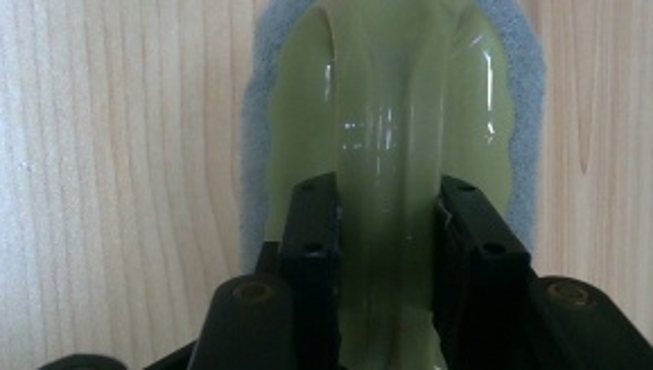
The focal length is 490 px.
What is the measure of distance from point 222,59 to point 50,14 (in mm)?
53

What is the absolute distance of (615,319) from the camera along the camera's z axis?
0.065 metres

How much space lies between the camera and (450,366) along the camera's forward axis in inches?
3.20

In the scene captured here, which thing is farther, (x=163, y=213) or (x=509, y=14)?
(x=163, y=213)

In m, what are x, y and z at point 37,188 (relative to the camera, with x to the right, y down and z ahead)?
(-0.091, 0.001, 0.155)

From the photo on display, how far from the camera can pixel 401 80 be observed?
0.304ft

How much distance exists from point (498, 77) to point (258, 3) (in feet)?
0.329

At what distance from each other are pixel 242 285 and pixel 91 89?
11.5 centimetres

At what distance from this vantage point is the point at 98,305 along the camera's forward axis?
0.533 feet

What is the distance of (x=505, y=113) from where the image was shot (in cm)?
10.9

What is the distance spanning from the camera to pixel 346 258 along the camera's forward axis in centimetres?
9.3

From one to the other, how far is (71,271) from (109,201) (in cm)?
2.6

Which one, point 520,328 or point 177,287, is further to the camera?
point 177,287

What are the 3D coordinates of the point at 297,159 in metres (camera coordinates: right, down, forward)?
(-0.006, -0.006, 0.109)

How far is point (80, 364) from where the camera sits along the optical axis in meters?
0.062

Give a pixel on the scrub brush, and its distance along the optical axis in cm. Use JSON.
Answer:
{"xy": [387, 95], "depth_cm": 9.2}

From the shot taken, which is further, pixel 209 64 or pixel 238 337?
pixel 209 64

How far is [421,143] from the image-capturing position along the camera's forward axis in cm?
9.2
